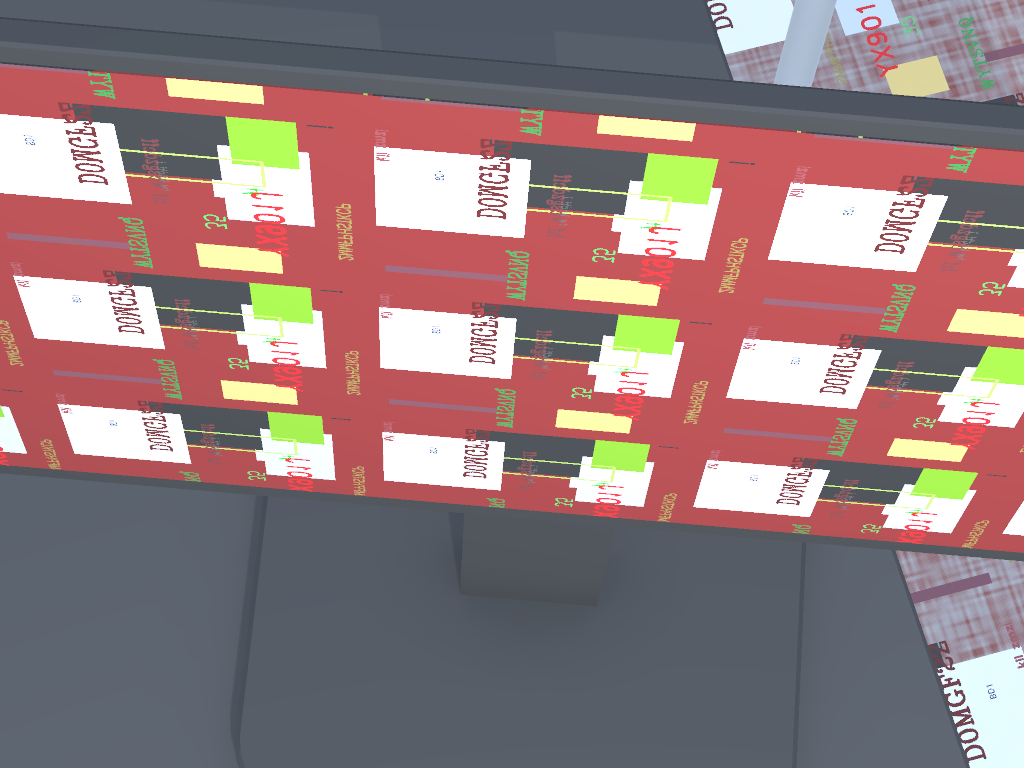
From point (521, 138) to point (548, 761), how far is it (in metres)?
0.440

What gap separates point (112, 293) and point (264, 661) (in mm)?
313

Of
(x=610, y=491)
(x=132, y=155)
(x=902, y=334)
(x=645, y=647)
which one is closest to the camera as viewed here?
(x=132, y=155)

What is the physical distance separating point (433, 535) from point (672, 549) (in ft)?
0.316

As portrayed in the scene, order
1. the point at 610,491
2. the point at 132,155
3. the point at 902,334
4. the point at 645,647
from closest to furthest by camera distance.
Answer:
the point at 132,155, the point at 902,334, the point at 610,491, the point at 645,647

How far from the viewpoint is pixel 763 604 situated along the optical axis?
1.100 metres

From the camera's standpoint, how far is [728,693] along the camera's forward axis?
108.7 centimetres

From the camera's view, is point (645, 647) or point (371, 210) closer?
point (371, 210)

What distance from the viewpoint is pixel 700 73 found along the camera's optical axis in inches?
47.07

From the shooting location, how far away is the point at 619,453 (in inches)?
35.36

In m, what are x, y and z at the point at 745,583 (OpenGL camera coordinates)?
(0.094, -0.080, -1.103)

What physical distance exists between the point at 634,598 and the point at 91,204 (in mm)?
412

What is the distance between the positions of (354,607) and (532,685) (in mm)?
77

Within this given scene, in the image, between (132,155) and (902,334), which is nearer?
(132,155)

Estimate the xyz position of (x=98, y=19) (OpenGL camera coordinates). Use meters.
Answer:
(-0.180, 0.158, -1.195)

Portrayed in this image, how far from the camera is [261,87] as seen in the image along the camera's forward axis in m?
0.673

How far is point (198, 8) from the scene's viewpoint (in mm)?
1199

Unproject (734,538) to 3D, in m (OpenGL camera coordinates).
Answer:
(0.090, -0.062, -1.110)

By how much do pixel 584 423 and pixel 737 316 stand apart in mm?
105

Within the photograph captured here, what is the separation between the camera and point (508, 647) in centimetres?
109.0

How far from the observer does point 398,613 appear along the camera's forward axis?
1.094 meters

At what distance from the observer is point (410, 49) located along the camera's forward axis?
1.195m
